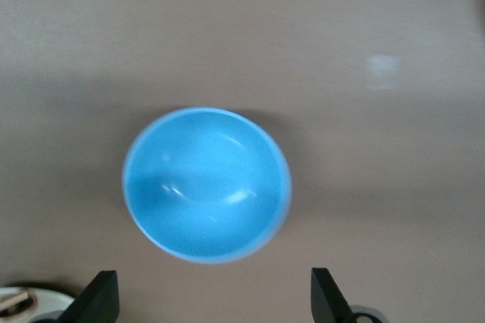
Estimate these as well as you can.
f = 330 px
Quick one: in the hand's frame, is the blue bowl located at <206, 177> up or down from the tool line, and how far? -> up 2.5 centimetres
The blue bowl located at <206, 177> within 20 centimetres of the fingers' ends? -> yep
